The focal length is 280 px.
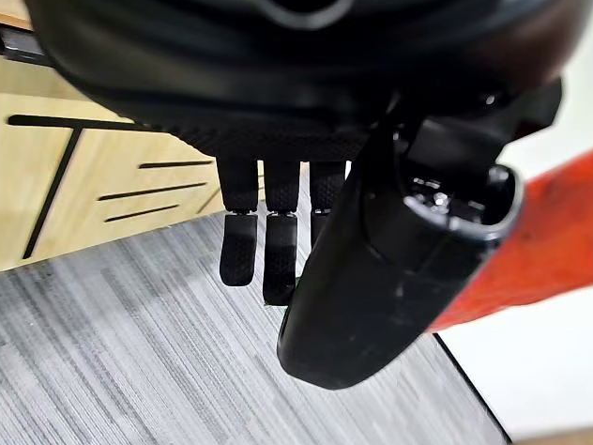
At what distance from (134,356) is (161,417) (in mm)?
152

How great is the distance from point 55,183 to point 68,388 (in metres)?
0.422

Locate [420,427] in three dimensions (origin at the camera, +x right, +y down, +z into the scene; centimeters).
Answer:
(59.6, 98.2, 131.0)

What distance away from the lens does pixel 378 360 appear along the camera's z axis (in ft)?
0.250

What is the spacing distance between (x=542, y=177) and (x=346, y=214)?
0.047 meters

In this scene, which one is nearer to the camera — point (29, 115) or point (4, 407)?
point (29, 115)

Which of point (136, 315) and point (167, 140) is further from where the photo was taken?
point (136, 315)

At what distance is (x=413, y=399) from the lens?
4.569ft

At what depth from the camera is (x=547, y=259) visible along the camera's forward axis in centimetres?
5.9

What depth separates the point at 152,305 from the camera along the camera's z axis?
77.7 centimetres

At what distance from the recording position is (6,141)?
321 mm

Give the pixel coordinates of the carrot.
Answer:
[535, 244]

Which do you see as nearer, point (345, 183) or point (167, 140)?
point (345, 183)

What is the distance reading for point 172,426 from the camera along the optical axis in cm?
65.4

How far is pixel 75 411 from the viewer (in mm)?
559

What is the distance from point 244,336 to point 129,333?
1.102 feet

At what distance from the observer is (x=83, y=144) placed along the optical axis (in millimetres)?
395

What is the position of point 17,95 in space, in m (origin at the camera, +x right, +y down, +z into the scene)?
(-0.265, -0.121, 0.284)
